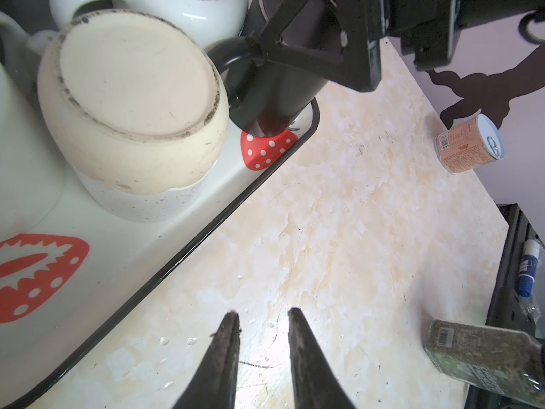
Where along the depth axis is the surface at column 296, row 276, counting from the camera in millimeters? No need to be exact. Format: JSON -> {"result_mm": 223}
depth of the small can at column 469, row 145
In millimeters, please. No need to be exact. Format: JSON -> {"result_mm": 373}
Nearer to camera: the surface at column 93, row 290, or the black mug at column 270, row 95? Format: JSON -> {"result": "surface at column 93, row 290"}
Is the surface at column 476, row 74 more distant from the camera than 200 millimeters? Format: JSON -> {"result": true}
